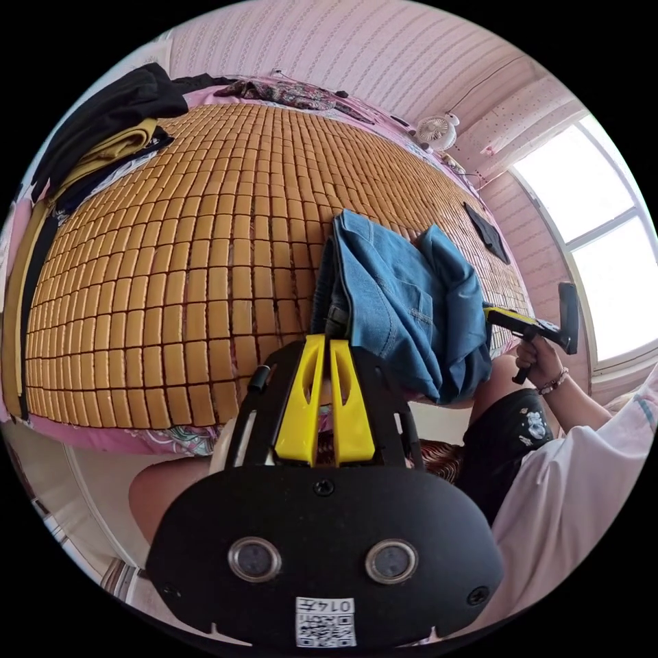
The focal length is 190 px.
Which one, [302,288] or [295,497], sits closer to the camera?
[295,497]

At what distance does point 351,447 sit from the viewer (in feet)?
0.204

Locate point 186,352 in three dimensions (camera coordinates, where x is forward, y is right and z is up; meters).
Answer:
(0.161, -0.147, -0.018)

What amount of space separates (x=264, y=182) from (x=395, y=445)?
0.375m

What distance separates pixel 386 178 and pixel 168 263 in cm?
54.7

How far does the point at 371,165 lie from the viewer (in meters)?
0.403

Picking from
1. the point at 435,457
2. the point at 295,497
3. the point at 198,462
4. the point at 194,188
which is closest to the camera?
the point at 295,497

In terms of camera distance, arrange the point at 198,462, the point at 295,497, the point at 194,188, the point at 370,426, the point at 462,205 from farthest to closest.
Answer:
the point at 462,205 → the point at 194,188 → the point at 198,462 → the point at 370,426 → the point at 295,497

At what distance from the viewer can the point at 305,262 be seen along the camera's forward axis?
24.2cm

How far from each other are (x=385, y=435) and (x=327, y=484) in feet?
0.094

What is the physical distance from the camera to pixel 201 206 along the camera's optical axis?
0.643ft

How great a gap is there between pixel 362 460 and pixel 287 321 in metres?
0.177

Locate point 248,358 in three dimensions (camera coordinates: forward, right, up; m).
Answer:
(0.186, -0.086, -0.024)

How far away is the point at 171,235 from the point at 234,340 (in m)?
0.169

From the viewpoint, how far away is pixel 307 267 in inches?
9.48

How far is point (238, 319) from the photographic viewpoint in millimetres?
191

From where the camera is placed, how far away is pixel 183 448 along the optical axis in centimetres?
15.8

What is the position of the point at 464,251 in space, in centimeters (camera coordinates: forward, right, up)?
(46.2, 38.9, 24.5)

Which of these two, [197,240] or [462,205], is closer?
[197,240]

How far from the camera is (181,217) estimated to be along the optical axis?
0.602 ft

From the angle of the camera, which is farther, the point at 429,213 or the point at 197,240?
the point at 429,213

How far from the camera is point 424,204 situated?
0.458 metres

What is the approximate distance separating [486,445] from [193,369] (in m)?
0.495
